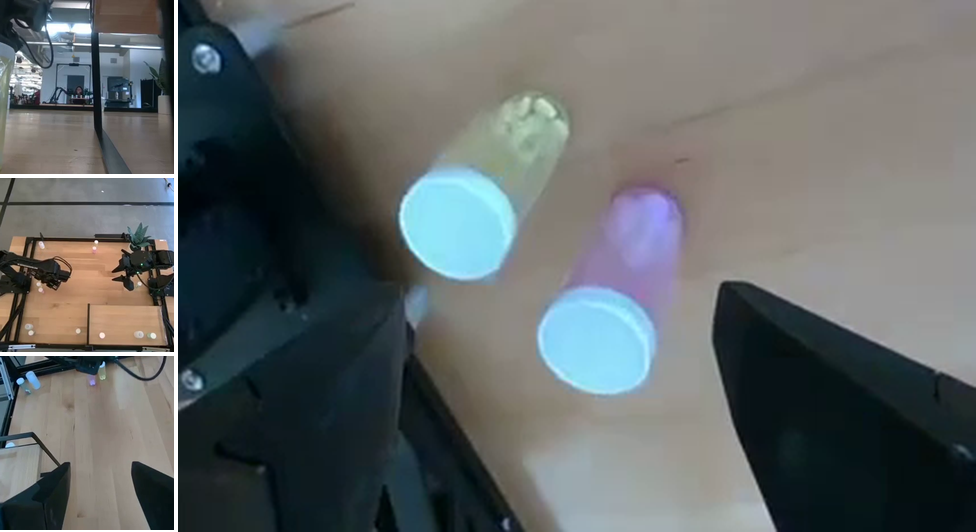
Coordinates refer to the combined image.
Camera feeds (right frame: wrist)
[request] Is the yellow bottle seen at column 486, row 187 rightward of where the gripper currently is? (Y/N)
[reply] N
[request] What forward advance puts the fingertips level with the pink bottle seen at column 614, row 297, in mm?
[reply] 52 millimetres
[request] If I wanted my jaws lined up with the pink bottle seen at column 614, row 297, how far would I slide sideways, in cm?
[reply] 1.8 centimetres to the right
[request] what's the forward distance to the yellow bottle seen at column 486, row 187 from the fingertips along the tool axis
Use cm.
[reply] 5.7 centimetres
